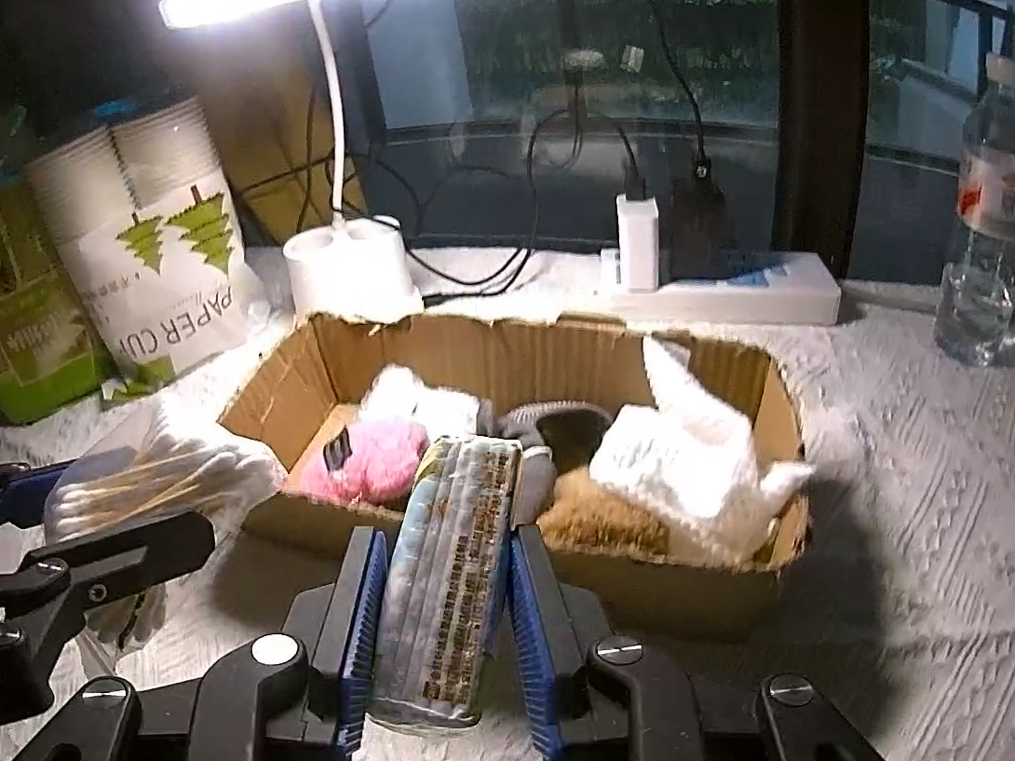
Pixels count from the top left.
### which is nearer, the counter at [919, 573] or the green pack at [6, 282]
the counter

### To grasp the tissues at [452, 573], what opening width is needed? A rough figure will do. Say it as you would aloud.
two centimetres

### Who's farther from the camera here, the cardboard box at [640, 591] or the lit desk lamp at [346, 264]?
the lit desk lamp

### Say which is nearer to the lens: the tissues at [452, 573] or the white power strip at [730, 297].
the tissues

### i need the depth for the paper cup pack at [154, 257]
A rough figure will do. Say it as you would aloud.
thirty-eight centimetres

